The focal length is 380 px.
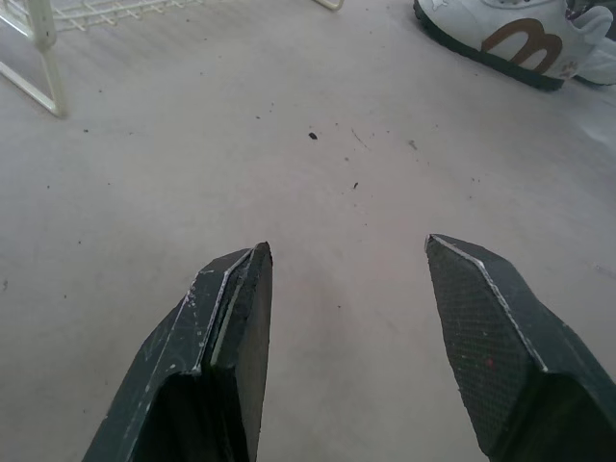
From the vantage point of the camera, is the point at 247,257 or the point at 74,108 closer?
the point at 247,257

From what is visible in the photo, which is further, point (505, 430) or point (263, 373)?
point (263, 373)

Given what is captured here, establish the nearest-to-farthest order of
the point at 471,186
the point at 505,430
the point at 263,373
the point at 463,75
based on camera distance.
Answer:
the point at 505,430 < the point at 263,373 < the point at 471,186 < the point at 463,75

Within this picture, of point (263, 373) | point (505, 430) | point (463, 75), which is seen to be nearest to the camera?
point (505, 430)

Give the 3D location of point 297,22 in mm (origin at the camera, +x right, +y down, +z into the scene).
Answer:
(-10, -162, 294)

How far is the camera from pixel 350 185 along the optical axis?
19.3cm

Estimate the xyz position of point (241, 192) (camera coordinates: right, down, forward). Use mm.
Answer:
(-31, -17, 167)

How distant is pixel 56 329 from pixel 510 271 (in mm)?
123

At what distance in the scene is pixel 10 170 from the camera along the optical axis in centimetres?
14.0

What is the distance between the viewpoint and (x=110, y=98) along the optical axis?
0.180 m

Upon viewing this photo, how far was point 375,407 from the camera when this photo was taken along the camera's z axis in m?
0.124

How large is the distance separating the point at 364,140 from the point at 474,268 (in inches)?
6.33

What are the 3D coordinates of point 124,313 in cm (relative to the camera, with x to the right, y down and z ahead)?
(-6.0, 2.7, 12.1)

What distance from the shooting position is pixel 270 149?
0.192 meters

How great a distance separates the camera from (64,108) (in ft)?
0.538

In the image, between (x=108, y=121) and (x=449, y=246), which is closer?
(x=449, y=246)

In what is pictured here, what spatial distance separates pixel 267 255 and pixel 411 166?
0.146m

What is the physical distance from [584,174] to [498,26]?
0.154 m

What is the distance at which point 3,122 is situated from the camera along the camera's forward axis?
0.152 m

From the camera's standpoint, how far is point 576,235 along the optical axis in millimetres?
223

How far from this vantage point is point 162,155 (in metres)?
0.167
